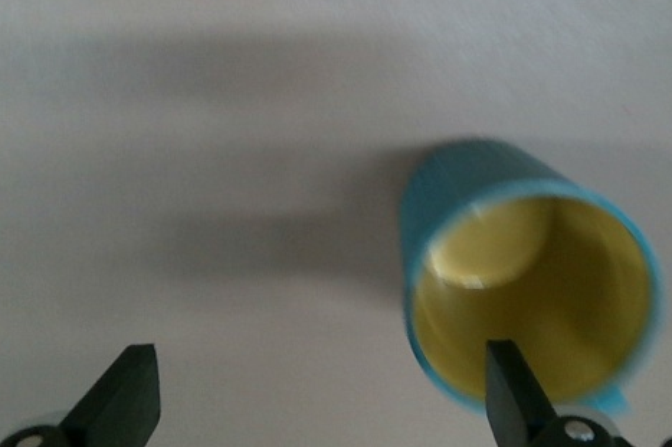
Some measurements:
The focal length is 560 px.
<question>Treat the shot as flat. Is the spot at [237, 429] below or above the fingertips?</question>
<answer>Below</answer>
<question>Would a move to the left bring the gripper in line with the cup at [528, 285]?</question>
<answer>No</answer>
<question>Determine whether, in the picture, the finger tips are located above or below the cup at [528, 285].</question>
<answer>Below</answer>
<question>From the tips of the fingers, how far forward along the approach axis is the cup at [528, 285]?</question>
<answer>Approx. 93 mm</answer>
